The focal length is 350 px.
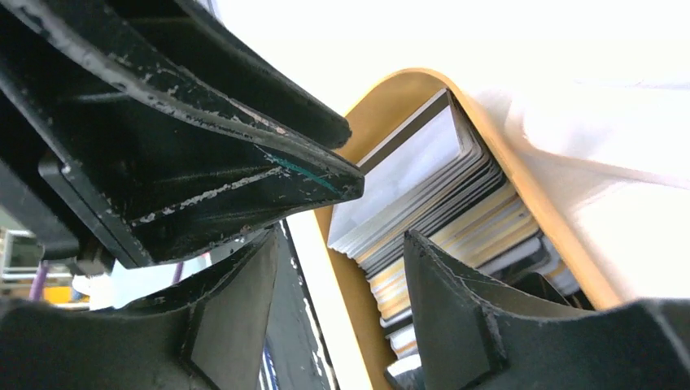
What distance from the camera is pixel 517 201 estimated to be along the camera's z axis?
135mm

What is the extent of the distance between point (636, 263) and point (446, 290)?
0.096 meters

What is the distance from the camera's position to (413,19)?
0.222 metres

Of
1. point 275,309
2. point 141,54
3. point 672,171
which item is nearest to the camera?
point 141,54

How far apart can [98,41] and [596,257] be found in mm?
176

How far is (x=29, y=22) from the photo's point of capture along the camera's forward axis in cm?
6.2

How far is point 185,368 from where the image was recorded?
0.207 ft

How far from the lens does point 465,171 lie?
0.145 meters

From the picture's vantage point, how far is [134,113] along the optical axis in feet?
0.293

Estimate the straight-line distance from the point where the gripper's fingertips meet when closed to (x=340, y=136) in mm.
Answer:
43

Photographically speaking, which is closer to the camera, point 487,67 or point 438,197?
point 438,197

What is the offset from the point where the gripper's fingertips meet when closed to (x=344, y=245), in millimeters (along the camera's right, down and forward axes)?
(2, 8, 28)

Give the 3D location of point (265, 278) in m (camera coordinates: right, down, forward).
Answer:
(-0.027, 0.029, 0.123)

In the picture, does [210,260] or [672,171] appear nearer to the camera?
[672,171]

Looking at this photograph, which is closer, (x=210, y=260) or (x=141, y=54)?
(x=141, y=54)

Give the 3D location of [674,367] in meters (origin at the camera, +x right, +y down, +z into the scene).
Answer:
(0.030, 0.015, 0.032)

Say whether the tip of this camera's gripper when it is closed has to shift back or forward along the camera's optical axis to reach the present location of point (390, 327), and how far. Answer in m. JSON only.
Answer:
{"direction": "forward", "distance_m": 0.019}

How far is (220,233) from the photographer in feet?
0.419

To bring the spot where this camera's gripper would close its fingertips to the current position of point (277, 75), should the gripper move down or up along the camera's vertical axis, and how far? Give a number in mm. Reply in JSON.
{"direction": "up", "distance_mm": 62}

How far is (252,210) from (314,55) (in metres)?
0.201

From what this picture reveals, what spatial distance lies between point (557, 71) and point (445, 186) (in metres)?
0.077

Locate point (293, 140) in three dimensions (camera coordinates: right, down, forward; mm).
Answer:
(-16, -17, 110)

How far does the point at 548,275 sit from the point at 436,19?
0.527 feet

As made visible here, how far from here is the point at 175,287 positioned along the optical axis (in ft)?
0.287

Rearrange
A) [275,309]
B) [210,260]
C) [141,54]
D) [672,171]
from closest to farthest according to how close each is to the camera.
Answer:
1. [141,54]
2. [672,171]
3. [275,309]
4. [210,260]

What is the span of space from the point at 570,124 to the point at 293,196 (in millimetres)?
110

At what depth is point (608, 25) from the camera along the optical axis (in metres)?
0.149
